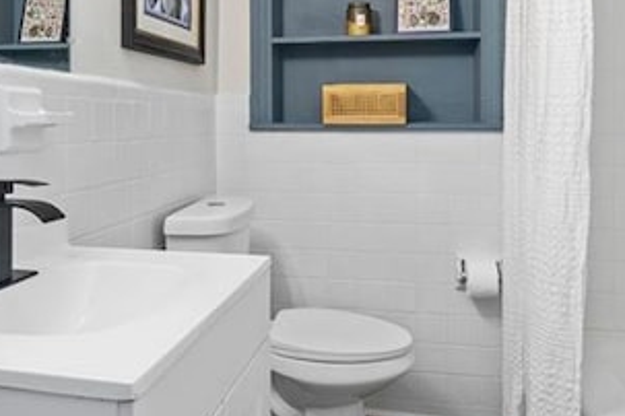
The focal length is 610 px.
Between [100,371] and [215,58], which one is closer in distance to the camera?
[100,371]

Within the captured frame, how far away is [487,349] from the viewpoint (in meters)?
2.32

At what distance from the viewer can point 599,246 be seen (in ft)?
7.34

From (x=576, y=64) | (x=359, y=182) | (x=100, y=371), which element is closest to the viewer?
(x=100, y=371)

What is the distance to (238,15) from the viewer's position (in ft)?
7.63

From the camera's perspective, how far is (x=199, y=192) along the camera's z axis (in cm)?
223

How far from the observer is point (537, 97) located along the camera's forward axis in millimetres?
1708

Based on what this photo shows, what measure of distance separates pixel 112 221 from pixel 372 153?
106 centimetres

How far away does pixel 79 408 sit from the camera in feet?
2.15

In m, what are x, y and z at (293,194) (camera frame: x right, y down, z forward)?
(-0.08, -0.06, 2.38)

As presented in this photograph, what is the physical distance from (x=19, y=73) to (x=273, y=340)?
1077mm

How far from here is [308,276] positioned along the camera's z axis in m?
2.40

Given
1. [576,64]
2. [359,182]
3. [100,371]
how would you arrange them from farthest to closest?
[359,182], [576,64], [100,371]

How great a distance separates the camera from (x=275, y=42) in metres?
2.31

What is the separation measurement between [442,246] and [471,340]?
350 mm

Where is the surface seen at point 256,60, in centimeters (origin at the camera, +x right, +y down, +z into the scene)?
(-22, -58, 232)

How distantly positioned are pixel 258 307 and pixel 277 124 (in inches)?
51.8

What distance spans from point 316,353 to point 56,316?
0.89 m

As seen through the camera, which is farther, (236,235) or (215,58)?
(215,58)

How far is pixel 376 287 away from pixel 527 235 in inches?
27.3

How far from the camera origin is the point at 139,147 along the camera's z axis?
1724 millimetres

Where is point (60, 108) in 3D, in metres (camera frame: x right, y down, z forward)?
(-0.57, -0.23, 1.33)

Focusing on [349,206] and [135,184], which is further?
[349,206]
